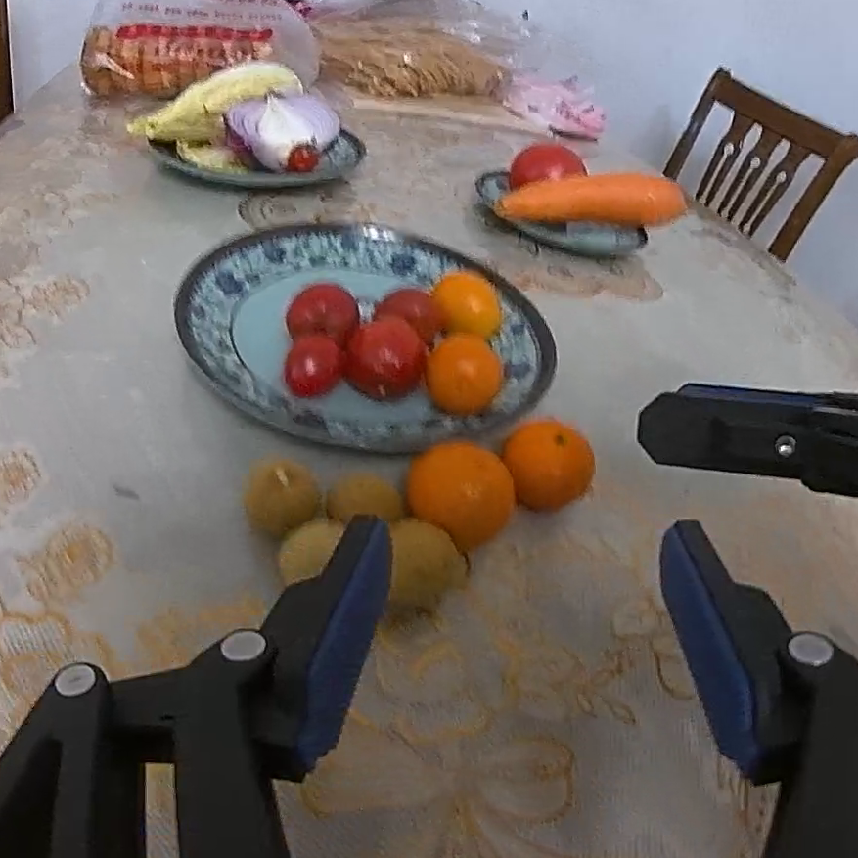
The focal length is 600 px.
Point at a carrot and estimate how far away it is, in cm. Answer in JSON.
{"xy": [631, 200], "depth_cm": 45.0}
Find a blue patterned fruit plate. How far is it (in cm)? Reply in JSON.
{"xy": [234, 296], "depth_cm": 25.8}
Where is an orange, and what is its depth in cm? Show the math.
Position in the image: (457, 486)
Edge pixels: (417, 457), (506, 523)
Apparent span = √((506 - 417)² + (523 - 457)²) = 111 px
Actual span ≈ 3.5 cm
Distance = focal length · actual span / apparent span = 600 · 3.5 / 111 = 18.9 cm
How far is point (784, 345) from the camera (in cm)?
43.8
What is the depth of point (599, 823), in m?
0.132
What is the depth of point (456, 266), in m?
0.332
